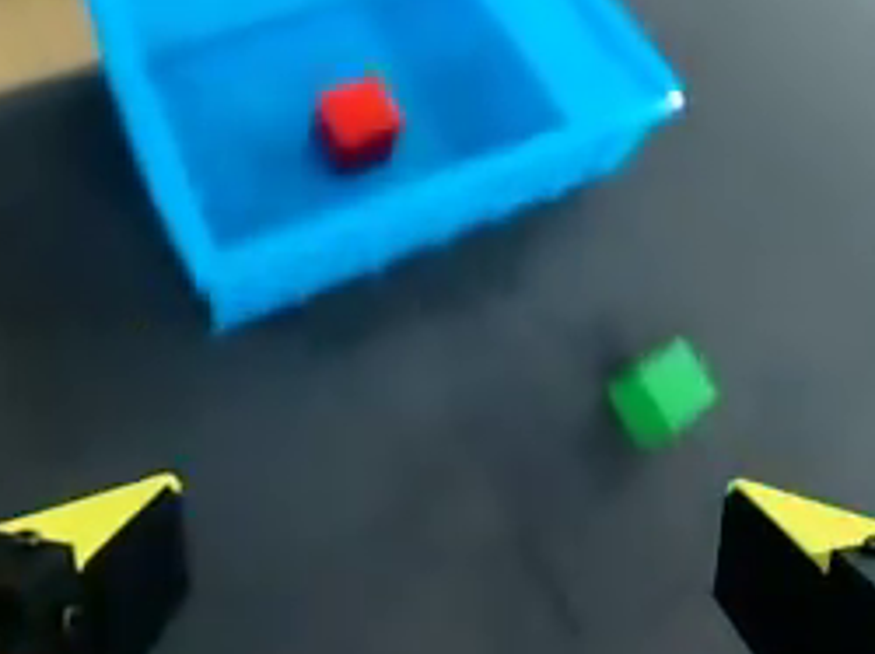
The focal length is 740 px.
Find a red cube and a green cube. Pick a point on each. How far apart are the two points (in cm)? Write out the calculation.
Red cube: pixel (362, 117), depth: about 32.2 cm
Green cube: pixel (666, 393), depth: about 29.9 cm
Difference in the image plane: about 17.7 cm
Depth difference = 32.2 - 29.9 = 2.3 cm
Straight-line distance = sqrt(difference in the image plane^2 + depth difference^2) = sqrt(17.7^2 + 2.3^2) = 17.8 cm
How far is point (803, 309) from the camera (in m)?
0.380
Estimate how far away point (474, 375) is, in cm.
31.1
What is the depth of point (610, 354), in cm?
33.4
